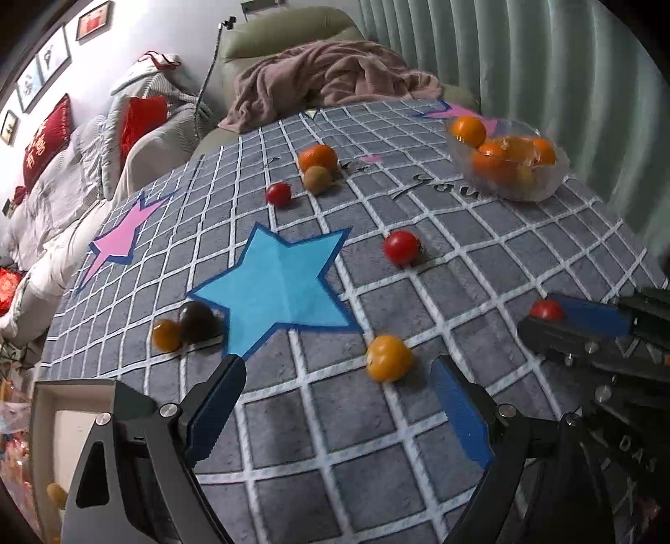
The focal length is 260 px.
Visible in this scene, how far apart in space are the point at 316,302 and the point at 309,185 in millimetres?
120

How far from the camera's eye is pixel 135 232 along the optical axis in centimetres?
28.0

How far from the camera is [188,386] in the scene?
0.131 meters

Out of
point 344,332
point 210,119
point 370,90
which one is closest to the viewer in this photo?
point 344,332

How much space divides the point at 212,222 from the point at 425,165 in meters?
0.226

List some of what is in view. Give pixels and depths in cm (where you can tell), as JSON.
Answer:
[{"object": "tray", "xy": [40, 423]}, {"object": "orange cherry tomato", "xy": [389, 358], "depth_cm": 10.9}]

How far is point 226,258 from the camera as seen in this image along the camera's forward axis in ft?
0.645

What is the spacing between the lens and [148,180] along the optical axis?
0.623 meters

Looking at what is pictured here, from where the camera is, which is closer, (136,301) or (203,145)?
(136,301)

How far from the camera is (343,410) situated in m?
0.113

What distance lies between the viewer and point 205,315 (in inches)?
5.78

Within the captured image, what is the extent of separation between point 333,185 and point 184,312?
0.172m

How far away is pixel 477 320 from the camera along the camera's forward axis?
0.420 ft

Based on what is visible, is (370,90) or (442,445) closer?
(442,445)

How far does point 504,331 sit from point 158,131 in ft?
3.268

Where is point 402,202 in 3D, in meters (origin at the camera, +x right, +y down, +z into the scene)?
(0.053, -0.069, 0.200)

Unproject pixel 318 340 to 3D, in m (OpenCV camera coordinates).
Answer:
(-0.011, 0.030, 0.139)

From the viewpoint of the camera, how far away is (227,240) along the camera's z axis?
212mm
